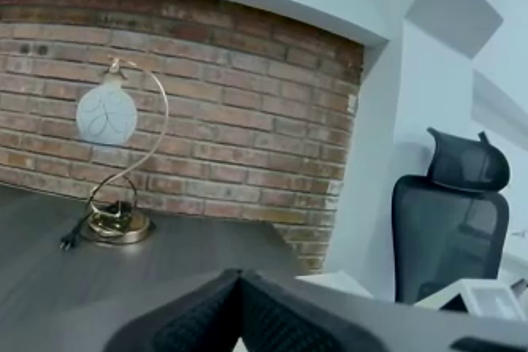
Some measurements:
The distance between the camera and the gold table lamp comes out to 434 millimetres.
